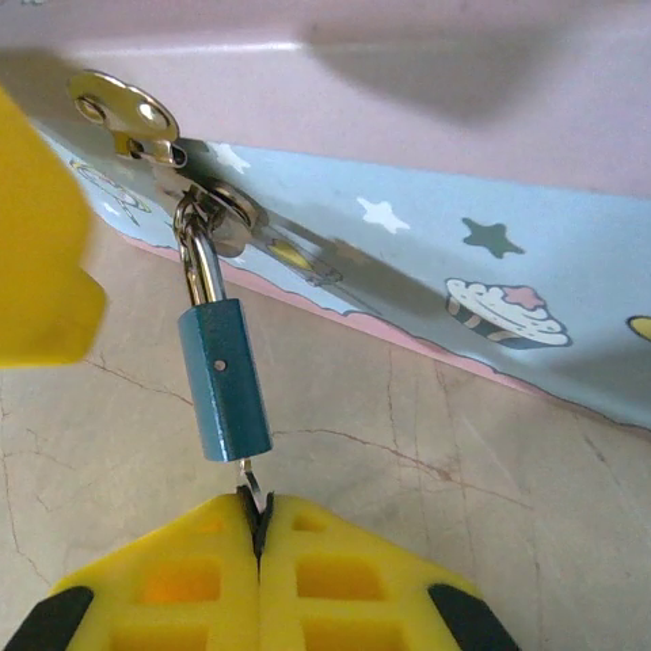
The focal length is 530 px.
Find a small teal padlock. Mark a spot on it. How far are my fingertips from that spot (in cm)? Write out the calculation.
Where the fingertips would meet: at (258, 528), depth ≈ 9.3 cm
Small teal padlock: at (219, 358), depth ≈ 8.2 cm
Forward = object depth − fingertip depth = 8.2 − 9.3 = -1.1 cm
Right of the fingertips ≈ -0.6 cm
Down from the fingertips ≈ -3.0 cm
Straight-line distance = √(forward² + right² + down²) = √((-1.1)² + (-0.6)² + (-3.0)²) = 3.3 cm
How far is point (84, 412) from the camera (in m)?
0.15
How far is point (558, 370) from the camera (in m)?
0.08
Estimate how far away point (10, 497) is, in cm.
14.5
